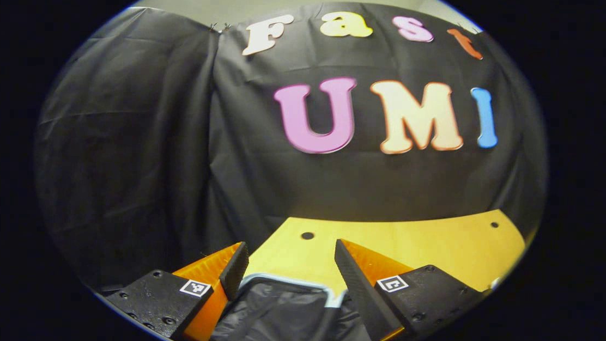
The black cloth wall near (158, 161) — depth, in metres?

Approx. 0.539m.

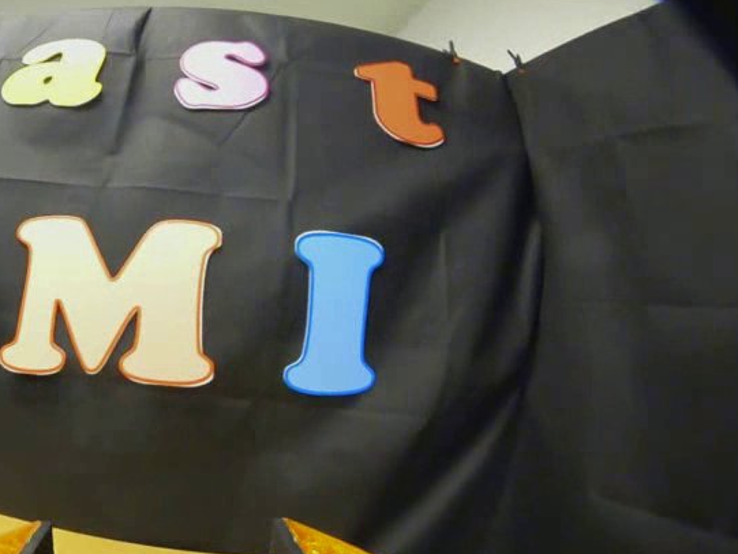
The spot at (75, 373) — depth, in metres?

Approx. 0.586m.

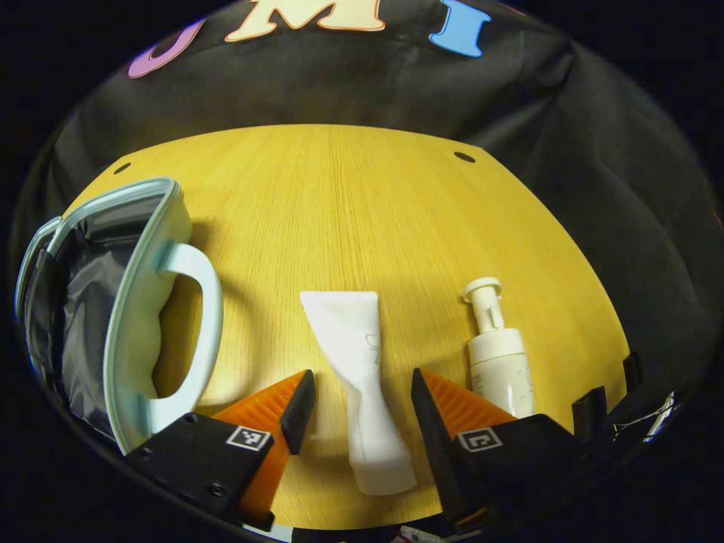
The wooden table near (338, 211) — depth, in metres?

Approx. 0.270m.

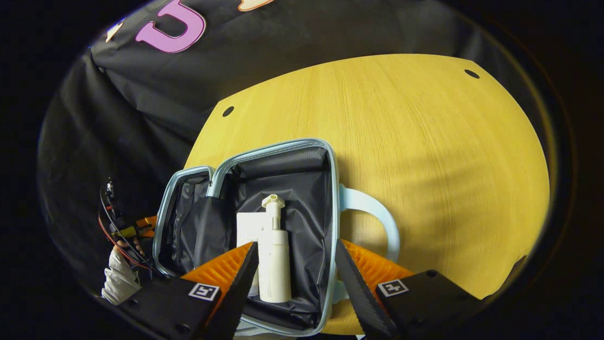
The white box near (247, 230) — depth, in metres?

Approx. 0.265m.

